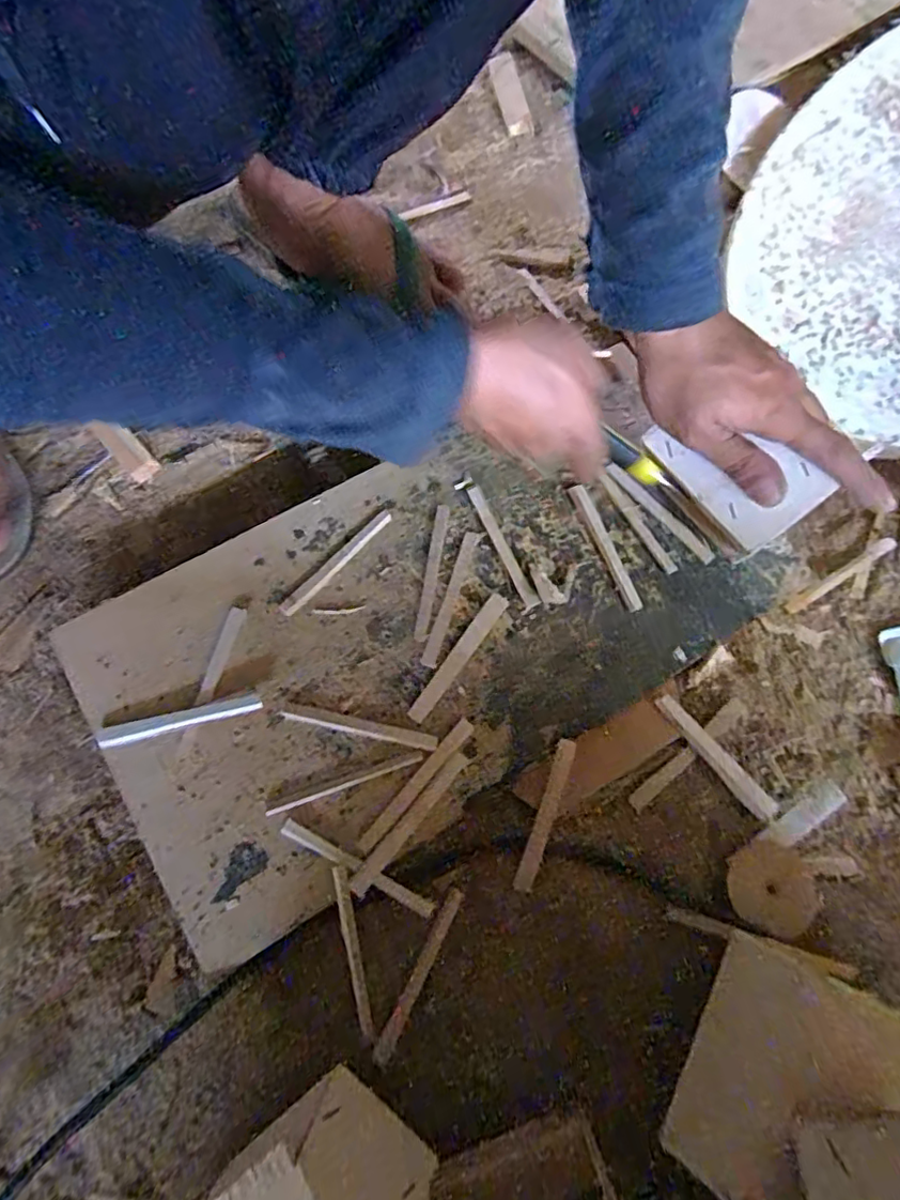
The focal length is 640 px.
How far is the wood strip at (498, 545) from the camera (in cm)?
40.9
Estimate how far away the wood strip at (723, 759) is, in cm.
37.7
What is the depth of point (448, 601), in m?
0.395
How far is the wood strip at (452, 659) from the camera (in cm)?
38.7
